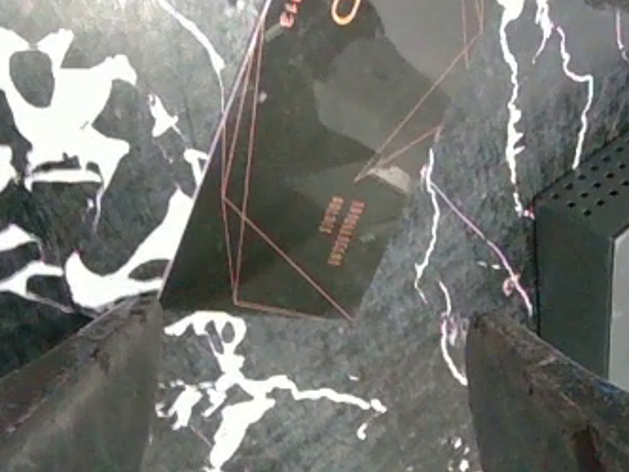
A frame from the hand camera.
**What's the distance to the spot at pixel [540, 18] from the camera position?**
0.181 meters

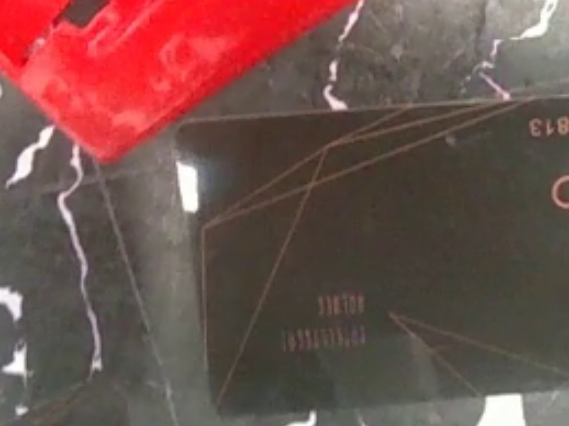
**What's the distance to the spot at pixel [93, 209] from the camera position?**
0.158 meters

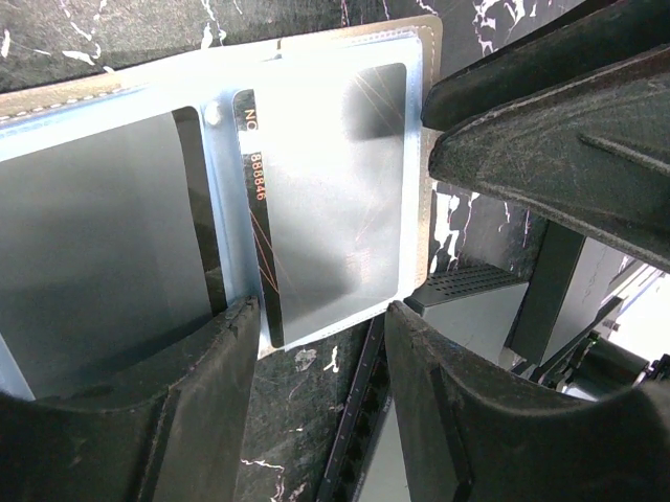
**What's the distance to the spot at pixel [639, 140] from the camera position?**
0.108 meters

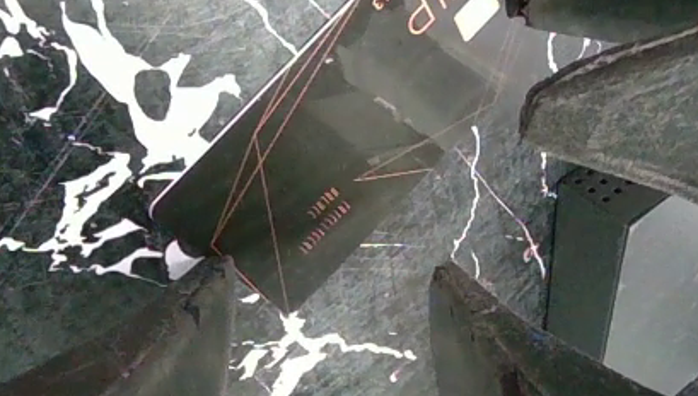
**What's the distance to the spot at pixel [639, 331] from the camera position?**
0.253 meters

